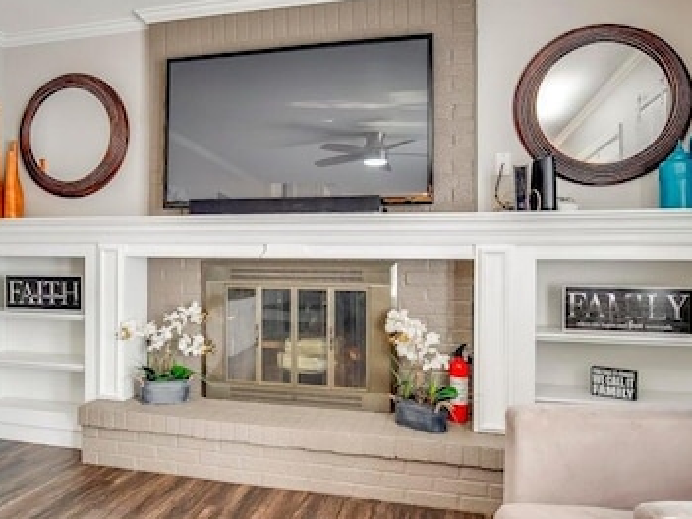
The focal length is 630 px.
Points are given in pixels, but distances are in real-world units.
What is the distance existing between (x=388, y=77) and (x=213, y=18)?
3.35ft

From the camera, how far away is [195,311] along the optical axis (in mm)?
3254

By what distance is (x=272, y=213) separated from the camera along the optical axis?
3.12m

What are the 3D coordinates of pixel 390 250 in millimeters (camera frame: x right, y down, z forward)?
(187, -40, 2984)

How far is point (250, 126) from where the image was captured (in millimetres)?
3330

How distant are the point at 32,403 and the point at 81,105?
1.78 metres

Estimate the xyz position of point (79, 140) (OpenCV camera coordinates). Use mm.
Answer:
(-1570, -705, 3548)

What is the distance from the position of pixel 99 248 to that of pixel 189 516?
4.76ft

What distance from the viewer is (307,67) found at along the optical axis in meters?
3.29

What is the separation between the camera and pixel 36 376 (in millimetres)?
3570

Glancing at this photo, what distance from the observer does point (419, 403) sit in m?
2.97

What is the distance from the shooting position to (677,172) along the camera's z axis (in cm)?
292

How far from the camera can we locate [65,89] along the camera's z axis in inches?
140

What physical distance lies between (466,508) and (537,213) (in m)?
1.27

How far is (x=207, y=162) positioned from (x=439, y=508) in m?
2.03

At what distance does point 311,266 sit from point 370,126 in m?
0.76

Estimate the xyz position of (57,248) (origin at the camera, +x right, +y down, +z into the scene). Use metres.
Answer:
(-1.55, -0.06, 3.22)

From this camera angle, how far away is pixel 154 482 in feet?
9.35
